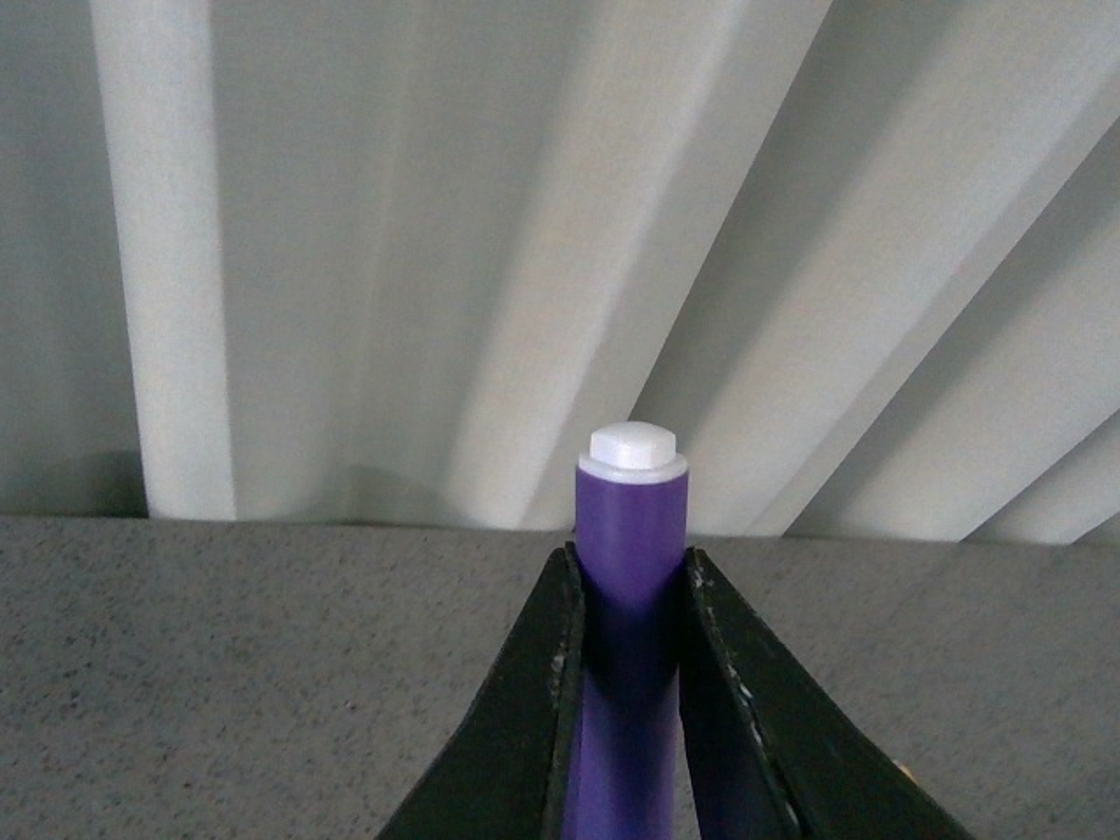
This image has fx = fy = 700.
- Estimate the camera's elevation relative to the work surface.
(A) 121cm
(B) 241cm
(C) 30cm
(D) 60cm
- C
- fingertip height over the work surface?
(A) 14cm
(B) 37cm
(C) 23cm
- C
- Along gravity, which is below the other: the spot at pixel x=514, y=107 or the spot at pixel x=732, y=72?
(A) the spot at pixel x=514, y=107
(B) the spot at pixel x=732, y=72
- A
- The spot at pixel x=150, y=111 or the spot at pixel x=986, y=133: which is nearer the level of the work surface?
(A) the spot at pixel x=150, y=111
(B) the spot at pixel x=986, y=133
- A
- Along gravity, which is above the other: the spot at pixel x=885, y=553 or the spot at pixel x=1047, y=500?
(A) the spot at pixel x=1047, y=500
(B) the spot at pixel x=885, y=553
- A
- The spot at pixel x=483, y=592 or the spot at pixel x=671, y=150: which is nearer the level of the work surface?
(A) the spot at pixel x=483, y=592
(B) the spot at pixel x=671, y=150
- A
